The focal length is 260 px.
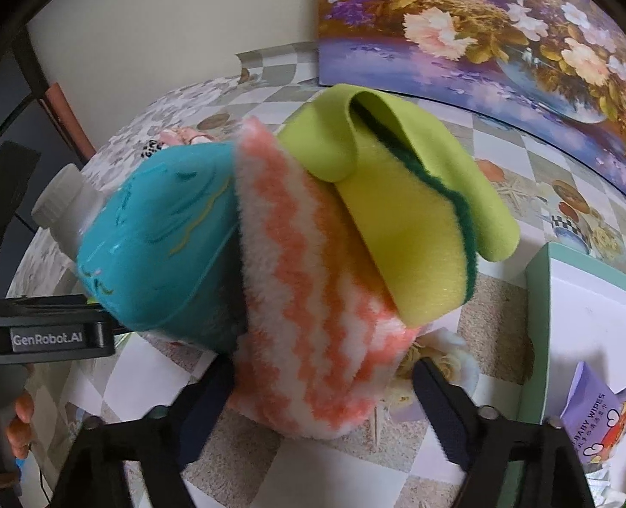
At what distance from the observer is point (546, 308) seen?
92mm

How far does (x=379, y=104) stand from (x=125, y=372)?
8.23 inches

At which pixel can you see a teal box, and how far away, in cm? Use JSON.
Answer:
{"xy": [158, 250], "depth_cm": 7.0}

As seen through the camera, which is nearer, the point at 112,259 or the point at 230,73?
the point at 112,259

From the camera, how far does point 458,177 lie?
90 millimetres

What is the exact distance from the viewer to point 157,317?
68 millimetres

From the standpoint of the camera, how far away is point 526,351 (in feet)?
0.346

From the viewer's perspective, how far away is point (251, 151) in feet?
0.235

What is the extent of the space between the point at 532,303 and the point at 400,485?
0.123 m

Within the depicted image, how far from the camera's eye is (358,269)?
3.92 inches

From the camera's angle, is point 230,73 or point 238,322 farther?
point 230,73

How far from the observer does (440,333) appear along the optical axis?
0.124 m

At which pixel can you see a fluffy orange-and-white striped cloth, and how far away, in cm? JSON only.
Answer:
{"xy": [316, 309], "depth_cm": 8.7}

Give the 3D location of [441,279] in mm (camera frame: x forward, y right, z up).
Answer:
(68, 36, -7)

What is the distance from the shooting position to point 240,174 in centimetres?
7.2

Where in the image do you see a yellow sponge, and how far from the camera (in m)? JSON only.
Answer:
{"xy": [406, 233], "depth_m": 0.063}

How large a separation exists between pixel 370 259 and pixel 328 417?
0.223 ft

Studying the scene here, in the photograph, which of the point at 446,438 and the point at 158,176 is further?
the point at 158,176

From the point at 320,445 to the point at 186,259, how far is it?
4.10 inches

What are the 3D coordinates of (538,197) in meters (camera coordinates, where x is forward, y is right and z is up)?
(0.164, 0.195, 0.058)
